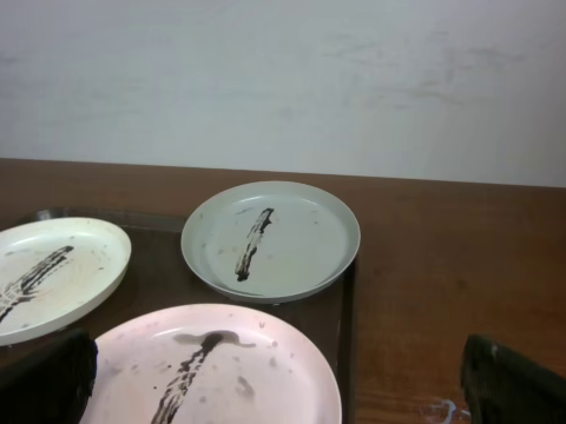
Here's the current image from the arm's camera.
Between point (541,52) and point (254,313), which is at greater depth? -> point (541,52)
How far is point (350,244) away from point (541,52) in inches? -> 15.2
Which of point (58,91) and point (8,305) is at the greater distance from the camera? -> point (58,91)
Camera-to-point (350,244) range in inches? -> 15.7
what is distance of point (321,50) to the camera
Report lengths in inches. -> 21.5
